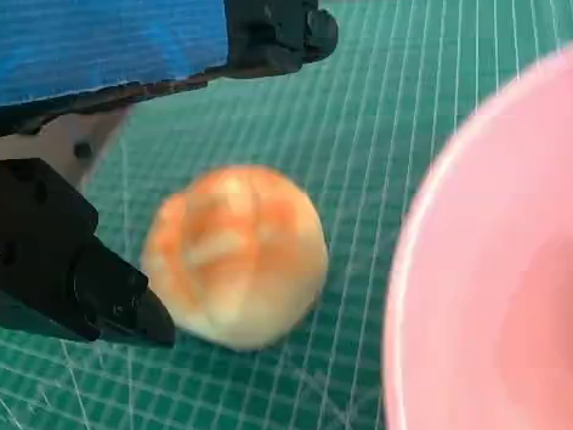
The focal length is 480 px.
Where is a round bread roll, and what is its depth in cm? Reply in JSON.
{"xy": [236, 254], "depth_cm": 17.5}
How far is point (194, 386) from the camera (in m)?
0.190
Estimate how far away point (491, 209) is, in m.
0.119
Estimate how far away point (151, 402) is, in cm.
19.2
